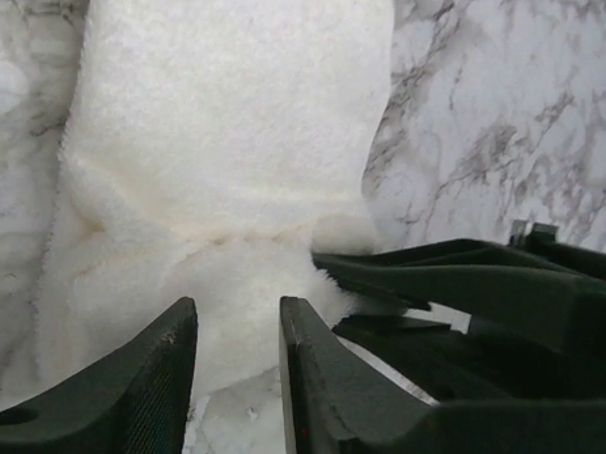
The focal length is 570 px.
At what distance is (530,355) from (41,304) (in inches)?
6.37

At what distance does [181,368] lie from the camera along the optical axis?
4.78 inches

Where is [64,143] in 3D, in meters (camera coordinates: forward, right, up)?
(0.174, -0.075, 0.026)

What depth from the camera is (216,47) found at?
0.694 ft

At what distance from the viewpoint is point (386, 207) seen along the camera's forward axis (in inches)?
12.88

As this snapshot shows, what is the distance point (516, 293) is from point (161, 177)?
4.83 inches

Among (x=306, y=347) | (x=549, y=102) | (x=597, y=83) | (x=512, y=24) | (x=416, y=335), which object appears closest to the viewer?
(x=306, y=347)

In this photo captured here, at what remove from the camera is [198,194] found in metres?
0.21

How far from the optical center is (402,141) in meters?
0.34

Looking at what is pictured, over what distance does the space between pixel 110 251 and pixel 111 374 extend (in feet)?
0.33

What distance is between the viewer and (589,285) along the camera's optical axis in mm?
161

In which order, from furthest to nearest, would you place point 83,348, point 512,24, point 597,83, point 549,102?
point 597,83, point 549,102, point 512,24, point 83,348

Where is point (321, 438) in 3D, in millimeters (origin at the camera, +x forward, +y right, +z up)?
(67, 2, -25)

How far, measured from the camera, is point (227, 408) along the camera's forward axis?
0.24 m

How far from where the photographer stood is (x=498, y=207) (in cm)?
44.3

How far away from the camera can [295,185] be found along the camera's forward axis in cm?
25.3

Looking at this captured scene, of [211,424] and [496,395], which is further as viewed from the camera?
[211,424]

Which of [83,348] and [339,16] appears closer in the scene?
[83,348]

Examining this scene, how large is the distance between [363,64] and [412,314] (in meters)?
0.12

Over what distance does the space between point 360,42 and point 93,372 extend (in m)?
0.22

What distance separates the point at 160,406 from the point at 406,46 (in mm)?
285

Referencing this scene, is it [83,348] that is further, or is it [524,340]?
[524,340]

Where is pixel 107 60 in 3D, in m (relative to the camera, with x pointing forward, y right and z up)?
(0.176, -0.062, 0.052)
